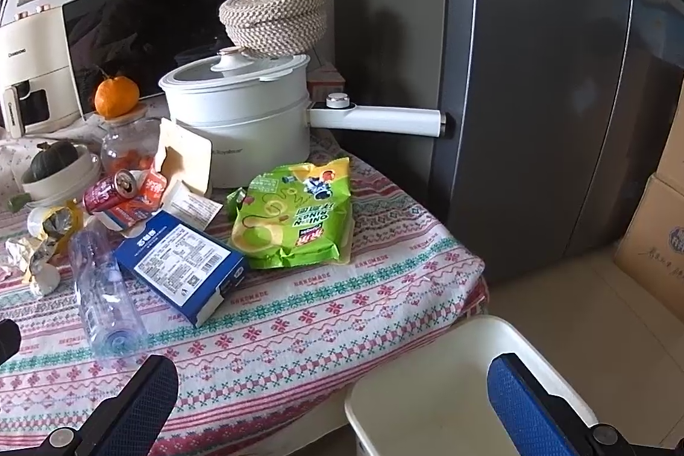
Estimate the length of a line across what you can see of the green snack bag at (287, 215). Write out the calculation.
True size: about 14.6 cm
Edges: (233, 221), (352, 209)
Apparent size = sqrt((352 - 233)^2 + (221 - 209)^2) = 120 px
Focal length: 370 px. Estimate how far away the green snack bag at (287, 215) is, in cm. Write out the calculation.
Depth = focal length * true size / apparent size = 370 * 14.6 / 120 = 45.0 cm
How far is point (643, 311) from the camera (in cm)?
72.5
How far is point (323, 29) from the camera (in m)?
0.519
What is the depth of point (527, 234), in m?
0.712
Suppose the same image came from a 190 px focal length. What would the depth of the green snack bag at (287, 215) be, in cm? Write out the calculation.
Depth = focal length * true size / apparent size = 190 * 14.6 / 120 = 23.1 cm
